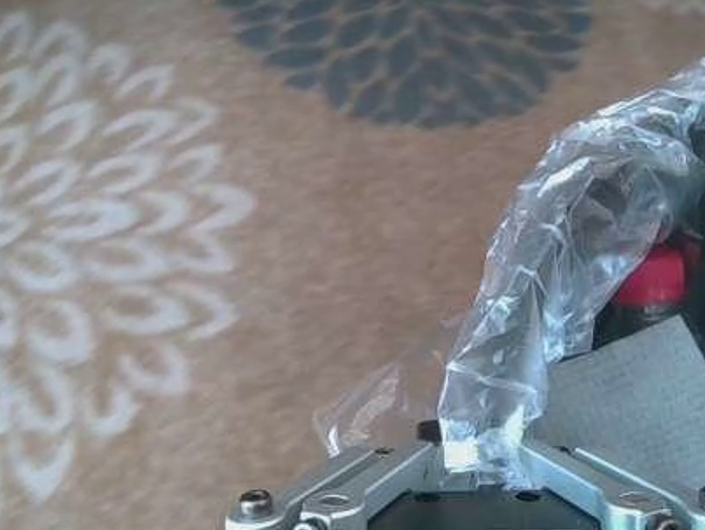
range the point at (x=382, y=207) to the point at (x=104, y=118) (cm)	24.2
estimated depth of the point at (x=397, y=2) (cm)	68.0
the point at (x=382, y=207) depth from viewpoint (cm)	56.9
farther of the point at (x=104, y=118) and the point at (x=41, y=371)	point at (x=104, y=118)
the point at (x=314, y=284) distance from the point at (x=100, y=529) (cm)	21.7
